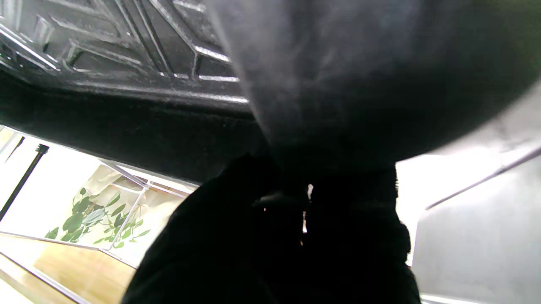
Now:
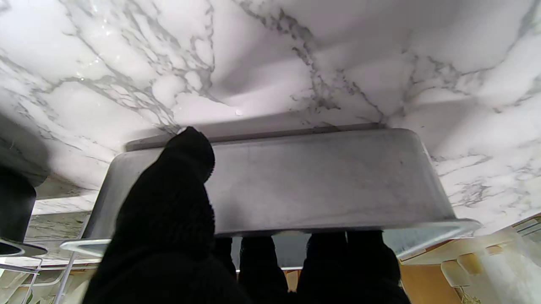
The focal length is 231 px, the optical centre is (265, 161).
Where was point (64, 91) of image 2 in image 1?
out of view
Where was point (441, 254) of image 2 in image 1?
out of view
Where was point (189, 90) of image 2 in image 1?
out of view
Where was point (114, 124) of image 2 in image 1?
out of view
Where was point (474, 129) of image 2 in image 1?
out of view
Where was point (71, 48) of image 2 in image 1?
out of view
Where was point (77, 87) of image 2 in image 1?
out of view
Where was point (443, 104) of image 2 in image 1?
out of view
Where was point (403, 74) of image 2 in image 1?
out of view
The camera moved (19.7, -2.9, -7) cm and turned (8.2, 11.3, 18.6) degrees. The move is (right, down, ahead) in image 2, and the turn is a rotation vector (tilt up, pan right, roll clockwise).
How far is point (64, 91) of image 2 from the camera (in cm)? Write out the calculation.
Same point in image 1: out of view, so can't triangulate
Depth by eye ~ 12.4 cm
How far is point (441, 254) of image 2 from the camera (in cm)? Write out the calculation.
Same point in image 1: out of view, so can't triangulate
Depth by eye ~ 72.7 cm
